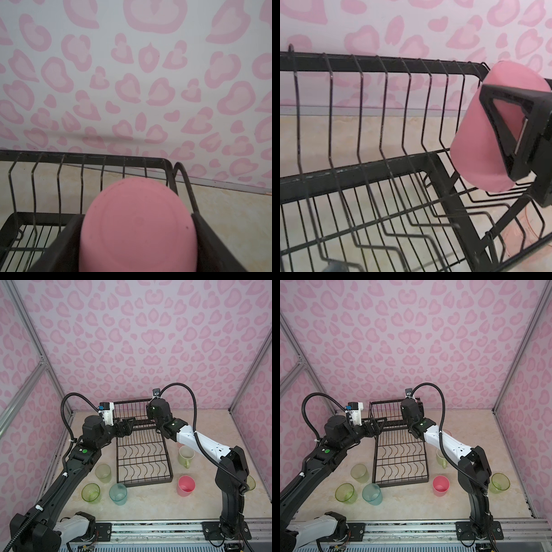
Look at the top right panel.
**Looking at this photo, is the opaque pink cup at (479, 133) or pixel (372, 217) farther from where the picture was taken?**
pixel (372, 217)

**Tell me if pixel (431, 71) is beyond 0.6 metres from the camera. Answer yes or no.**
no

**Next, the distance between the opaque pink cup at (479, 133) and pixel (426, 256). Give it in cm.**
24.7

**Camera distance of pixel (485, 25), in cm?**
54.9

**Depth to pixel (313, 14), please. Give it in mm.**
460

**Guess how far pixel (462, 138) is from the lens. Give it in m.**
0.283

